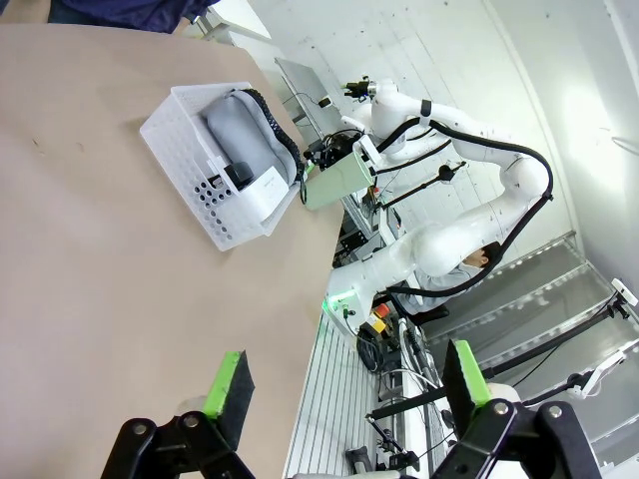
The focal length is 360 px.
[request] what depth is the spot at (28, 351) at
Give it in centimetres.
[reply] 18.7 cm or so.
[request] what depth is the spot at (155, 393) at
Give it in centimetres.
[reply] 27.5 cm or so.
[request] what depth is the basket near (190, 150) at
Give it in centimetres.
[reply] 39.5 cm or so.
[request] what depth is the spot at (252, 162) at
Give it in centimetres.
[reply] 58.2 cm or so.
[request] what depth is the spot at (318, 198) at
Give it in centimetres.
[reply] 84.9 cm or so.
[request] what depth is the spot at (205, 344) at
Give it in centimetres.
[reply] 36.0 cm or so.
